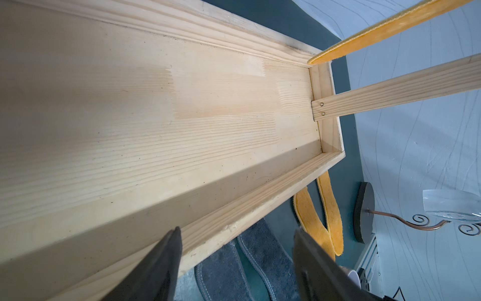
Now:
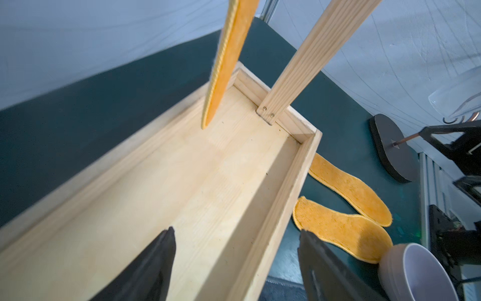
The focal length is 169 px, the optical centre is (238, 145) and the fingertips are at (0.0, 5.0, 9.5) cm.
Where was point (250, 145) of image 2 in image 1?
[297, 118]
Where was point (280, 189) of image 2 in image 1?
[298, 168]
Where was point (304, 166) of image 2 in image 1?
[321, 169]
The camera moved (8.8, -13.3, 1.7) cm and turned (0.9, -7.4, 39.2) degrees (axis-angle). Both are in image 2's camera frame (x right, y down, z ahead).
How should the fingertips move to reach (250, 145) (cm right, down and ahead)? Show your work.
Same point in image 1: (297, 118)
Lens distortion: small
Without the rotation = (297, 118) rotated by (-0.9, 7.4, -39.2) degrees = (289, 80)
Disparity in y = 80 - 145 = -65 px
Pixels from centre = 80 - 145 = -65 px
Depth = (focal length · move down - pixels from centre · move ahead) / disparity = (169 · (-13.3) - (-65) · 1.7) / (-65) = (-2247.7 - (-110.5)) / (-65) = -2137.2 / (-65) = 32.9 cm
Right of the camera = (x - centre x) · depth / focal length = (250 - 238) · 32.9 / 169 = 2.3 cm
Down from the camera = (y - centre y) · depth / focal length = (145 - 145) · 32.9 / 169 = 0.0 cm
Offset = (right, down, depth) - fingertips = (2.3, 0.0, 32.9) - (0.0, 5.0, 9.5) = (2.3, -5.0, 23.4) cm
If I closed now, would that point be between the fingertips? no
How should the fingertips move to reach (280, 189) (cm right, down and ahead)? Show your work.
Same point in image 1: (298, 168)
Lens distortion: small
Without the rotation = (298, 168) rotated by (-0.9, 7.4, -39.2) degrees = (324, 119)
Disparity in y = 119 - 189 = -70 px
Pixels from centre = 119 - 145 = -26 px
Depth = (focal length · move down - pixels from centre · move ahead) / disparity = (169 · (-13.3) - (-26) · 1.7) / (-70) = (-2247.7 - (-44.2)) / (-70) = -2203.5 / (-70) = 31.5 cm
Right of the camera ≈ 8.0 cm
Down from the camera ≈ 7.8 cm
Offset = (right, down, depth) - fingertips = (8.0, 7.8, 31.5) - (0.0, 5.0, 9.5) = (8.0, 2.8, 22.0) cm
If I closed now, would that point be between the fingertips? no
